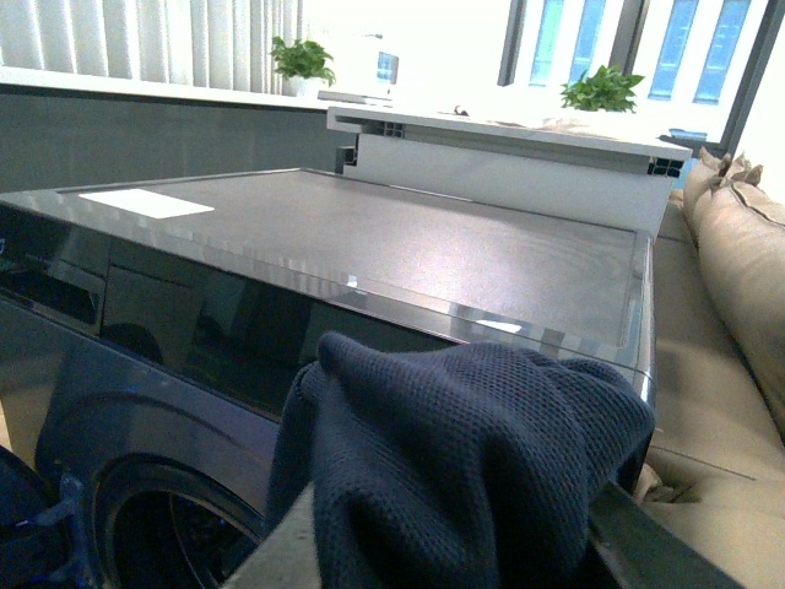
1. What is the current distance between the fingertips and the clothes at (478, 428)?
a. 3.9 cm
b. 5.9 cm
a. 3.9 cm
